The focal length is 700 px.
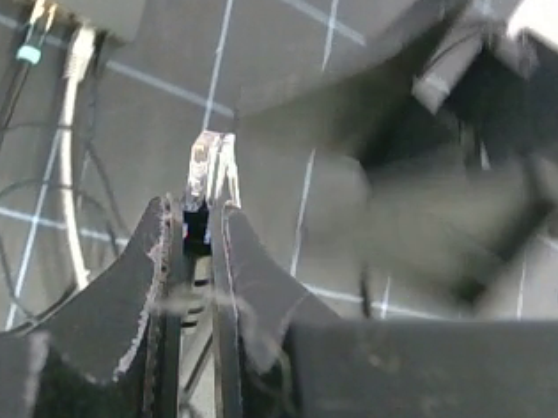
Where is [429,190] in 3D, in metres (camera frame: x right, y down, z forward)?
(0.050, -0.007, 0.241)

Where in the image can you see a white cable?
[69,165]

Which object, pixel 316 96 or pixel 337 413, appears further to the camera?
pixel 316 96

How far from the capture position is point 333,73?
31.1 cm

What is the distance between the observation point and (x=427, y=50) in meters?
0.310

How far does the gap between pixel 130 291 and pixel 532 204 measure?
19.2cm

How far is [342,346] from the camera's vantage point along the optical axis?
35mm

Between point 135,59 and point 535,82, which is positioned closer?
point 535,82

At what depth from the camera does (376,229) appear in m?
0.244

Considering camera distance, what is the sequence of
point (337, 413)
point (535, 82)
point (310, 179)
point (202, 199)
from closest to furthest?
point (337, 413), point (202, 199), point (535, 82), point (310, 179)

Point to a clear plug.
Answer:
[206,169]

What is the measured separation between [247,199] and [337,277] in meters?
0.110

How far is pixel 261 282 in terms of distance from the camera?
0.099 metres

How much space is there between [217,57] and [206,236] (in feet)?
1.257

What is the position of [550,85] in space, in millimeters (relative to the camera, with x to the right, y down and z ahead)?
(102, -47, 270)

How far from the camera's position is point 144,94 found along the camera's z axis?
1.474 ft

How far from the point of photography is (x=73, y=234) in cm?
41.4

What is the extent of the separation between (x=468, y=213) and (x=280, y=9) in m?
0.331

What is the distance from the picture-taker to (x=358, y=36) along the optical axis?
23.44 inches
